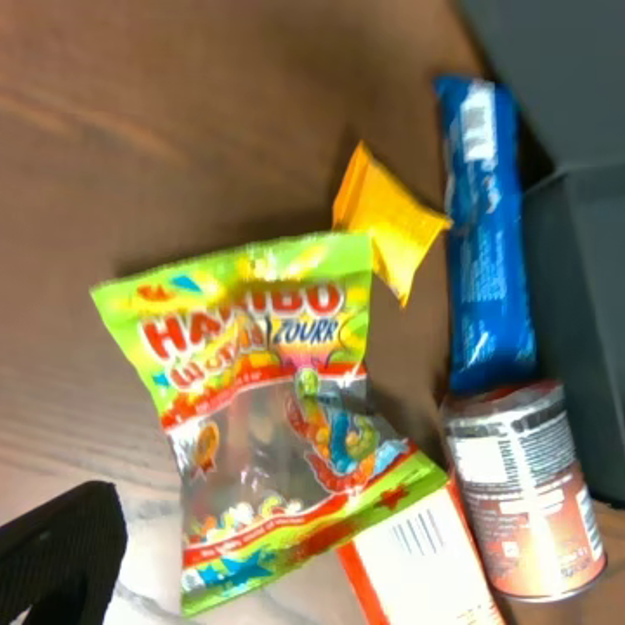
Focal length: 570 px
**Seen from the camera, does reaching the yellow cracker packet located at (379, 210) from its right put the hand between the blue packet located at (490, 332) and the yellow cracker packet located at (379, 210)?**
yes

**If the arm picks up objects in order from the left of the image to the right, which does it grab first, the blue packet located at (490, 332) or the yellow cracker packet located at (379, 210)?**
the yellow cracker packet

